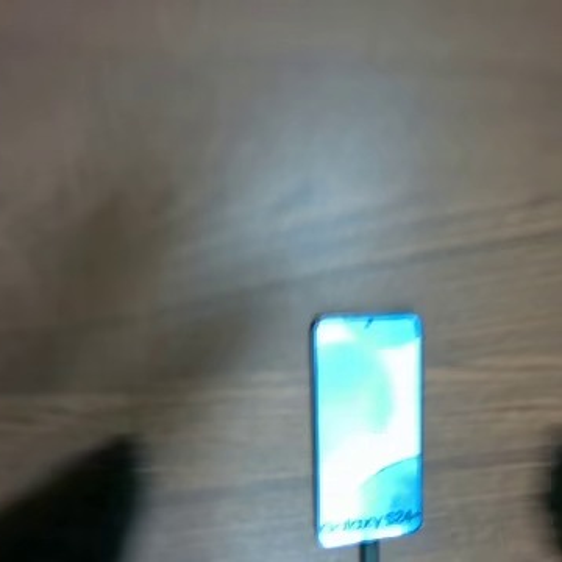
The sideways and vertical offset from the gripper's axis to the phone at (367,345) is 1.0 centimetres right and 11.5 centimetres down.
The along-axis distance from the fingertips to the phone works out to 21.6 centimetres.
